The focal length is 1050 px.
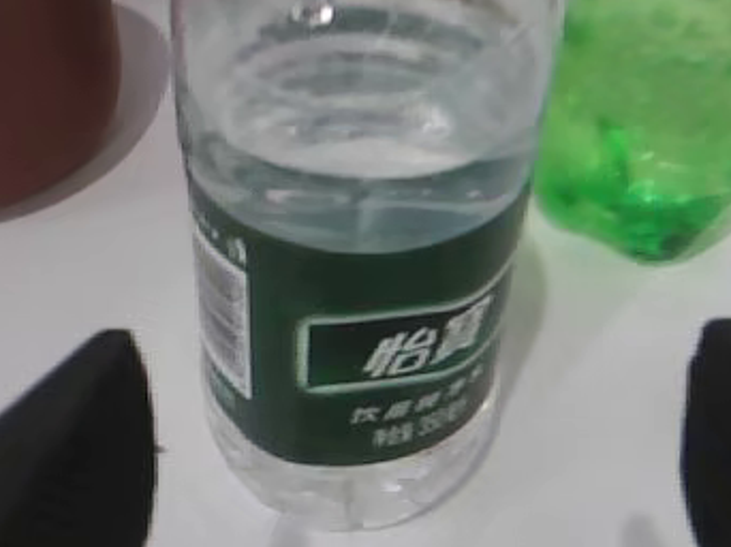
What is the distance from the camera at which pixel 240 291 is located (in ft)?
0.514

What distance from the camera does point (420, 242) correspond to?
0.482 feet

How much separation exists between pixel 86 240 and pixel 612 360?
0.124 meters

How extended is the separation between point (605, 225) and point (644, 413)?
0.051 metres

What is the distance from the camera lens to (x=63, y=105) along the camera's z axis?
9.83 inches

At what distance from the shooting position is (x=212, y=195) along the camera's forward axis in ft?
0.488

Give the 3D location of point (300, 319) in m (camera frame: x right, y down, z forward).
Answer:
(-0.009, 0.007, 0.155)

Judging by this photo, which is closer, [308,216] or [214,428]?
[308,216]

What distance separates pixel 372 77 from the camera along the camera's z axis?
133mm

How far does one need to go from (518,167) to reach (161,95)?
0.540ft

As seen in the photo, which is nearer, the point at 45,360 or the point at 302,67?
the point at 302,67

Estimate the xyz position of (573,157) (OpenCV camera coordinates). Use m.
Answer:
(0.050, -0.028, 0.249)

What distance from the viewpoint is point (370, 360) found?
0.161m

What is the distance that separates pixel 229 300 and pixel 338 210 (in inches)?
1.10

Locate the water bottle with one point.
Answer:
(351,124)

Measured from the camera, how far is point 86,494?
10.3cm

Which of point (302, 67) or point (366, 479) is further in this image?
point (366, 479)

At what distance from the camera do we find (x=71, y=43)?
24.4 cm
